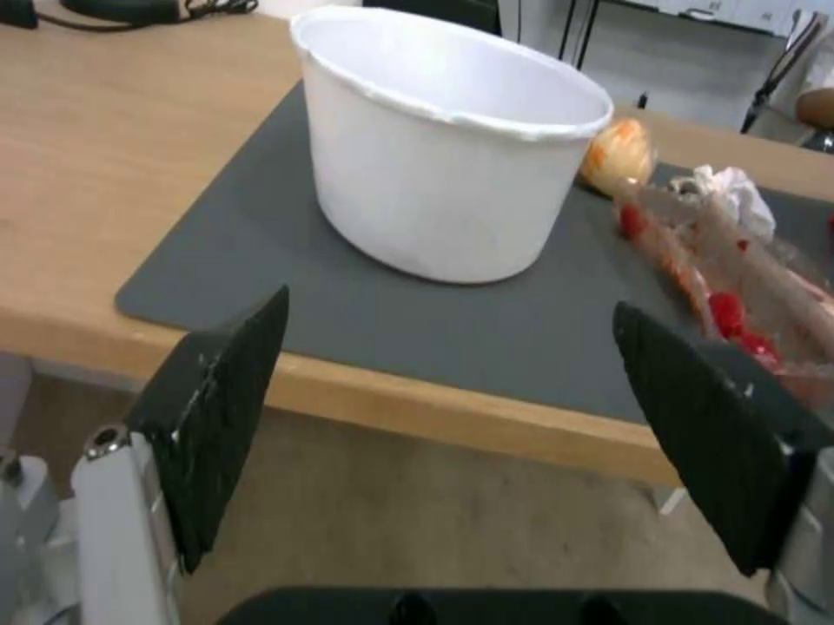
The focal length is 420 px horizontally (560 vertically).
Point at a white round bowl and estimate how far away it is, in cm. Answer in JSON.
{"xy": [450, 131], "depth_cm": 21.2}
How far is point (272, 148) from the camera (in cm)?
36.5
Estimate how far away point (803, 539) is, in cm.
6.9
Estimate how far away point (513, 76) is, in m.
0.374
